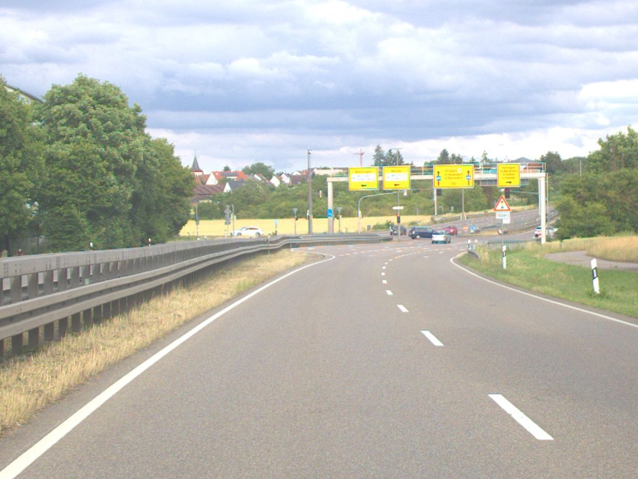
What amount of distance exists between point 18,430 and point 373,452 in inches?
111

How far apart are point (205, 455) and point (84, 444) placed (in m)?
1.08

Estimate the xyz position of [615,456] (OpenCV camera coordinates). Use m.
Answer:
(2.03, 1.47, 12.99)

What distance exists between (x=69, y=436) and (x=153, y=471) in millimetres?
2158

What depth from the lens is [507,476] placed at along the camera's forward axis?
1190cm

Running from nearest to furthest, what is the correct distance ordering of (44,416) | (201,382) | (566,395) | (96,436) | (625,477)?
(625,477) → (96,436) → (44,416) → (566,395) → (201,382)

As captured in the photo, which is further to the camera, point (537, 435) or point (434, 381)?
point (434, 381)

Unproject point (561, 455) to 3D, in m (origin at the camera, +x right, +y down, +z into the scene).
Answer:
(1.66, 1.47, 13.02)

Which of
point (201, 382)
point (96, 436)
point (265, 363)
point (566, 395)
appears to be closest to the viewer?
point (96, 436)

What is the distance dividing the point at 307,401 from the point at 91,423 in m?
2.61

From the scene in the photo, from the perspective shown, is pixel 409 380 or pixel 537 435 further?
pixel 409 380

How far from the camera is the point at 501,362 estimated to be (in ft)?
73.8

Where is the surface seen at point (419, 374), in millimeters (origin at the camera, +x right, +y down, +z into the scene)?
(1063, 1420, 20178)

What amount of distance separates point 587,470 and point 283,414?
407 cm

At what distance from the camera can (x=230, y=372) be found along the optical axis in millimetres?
20688

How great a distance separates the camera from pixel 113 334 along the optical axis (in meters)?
25.3

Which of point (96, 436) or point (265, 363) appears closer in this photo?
point (96, 436)

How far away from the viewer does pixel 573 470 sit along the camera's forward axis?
1225cm

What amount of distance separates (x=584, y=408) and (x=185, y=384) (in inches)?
175

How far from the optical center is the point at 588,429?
14.8 metres

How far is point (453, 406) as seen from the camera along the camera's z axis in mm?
16546

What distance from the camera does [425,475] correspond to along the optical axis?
11.9 metres

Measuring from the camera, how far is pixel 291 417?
51.4ft
